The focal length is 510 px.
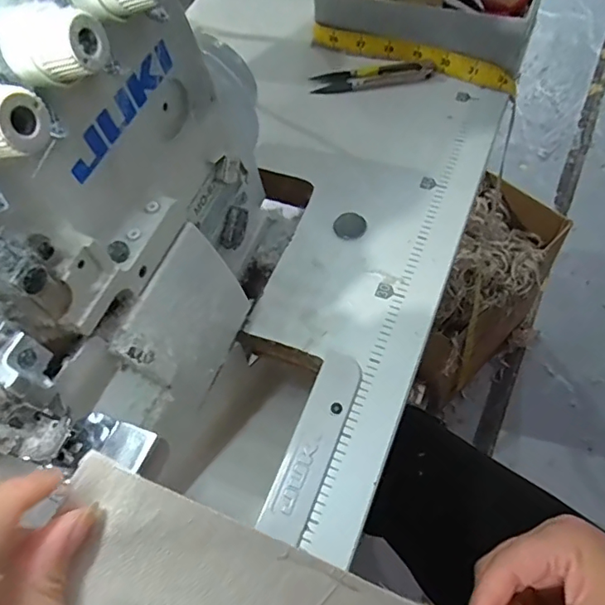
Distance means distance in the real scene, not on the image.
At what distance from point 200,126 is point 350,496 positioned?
216 mm

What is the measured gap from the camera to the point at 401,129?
1.348 ft

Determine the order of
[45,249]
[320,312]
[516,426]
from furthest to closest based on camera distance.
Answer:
[516,426] > [320,312] > [45,249]

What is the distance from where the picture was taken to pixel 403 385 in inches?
11.99

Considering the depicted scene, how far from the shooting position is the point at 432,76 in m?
0.434

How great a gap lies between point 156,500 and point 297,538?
3.86 inches

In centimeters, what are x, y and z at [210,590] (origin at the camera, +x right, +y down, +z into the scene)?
(-3.6, 11.3, 20.1)

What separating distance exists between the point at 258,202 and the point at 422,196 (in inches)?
4.65

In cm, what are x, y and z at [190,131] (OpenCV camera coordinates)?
(-6.0, -9.1, 27.3)

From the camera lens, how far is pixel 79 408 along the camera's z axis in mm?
230

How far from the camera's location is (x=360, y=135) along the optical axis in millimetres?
411

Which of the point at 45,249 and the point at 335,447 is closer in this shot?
the point at 45,249

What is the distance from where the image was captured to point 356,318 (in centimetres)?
33.0

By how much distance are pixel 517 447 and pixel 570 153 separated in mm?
813

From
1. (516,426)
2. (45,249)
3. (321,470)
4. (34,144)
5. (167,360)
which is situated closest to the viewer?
(34,144)

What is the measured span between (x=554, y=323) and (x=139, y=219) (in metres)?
1.059

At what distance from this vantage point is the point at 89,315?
218 millimetres

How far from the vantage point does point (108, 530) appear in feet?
0.626

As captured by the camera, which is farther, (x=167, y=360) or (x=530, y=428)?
(x=530, y=428)

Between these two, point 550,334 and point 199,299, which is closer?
point 199,299

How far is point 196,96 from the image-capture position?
10.65 inches

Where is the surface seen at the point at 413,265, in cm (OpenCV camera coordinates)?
(7.5, -2.5, 34.4)

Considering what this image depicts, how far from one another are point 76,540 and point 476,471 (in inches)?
15.64
